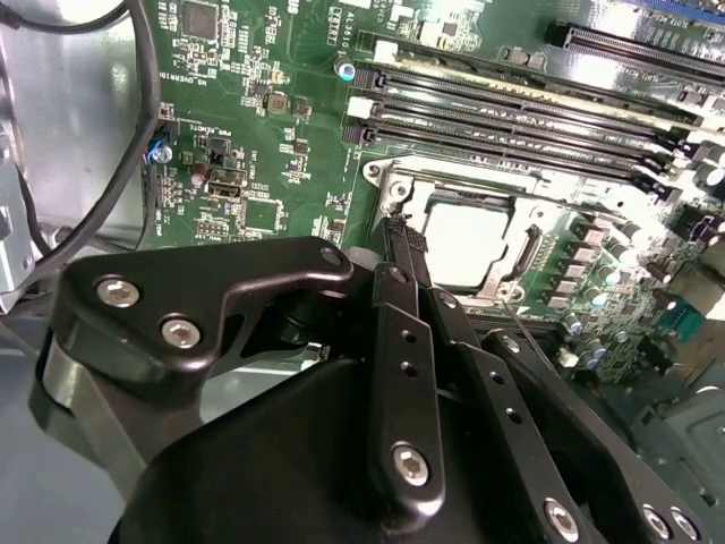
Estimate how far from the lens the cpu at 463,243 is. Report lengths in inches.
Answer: 8.4in
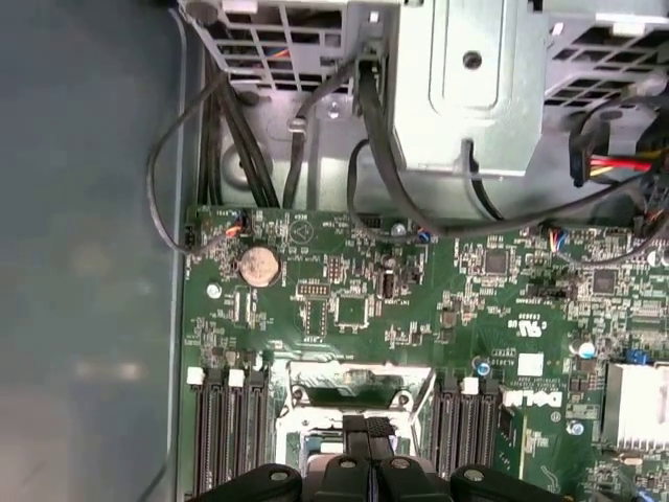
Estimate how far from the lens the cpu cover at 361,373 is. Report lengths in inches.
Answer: 8.6in
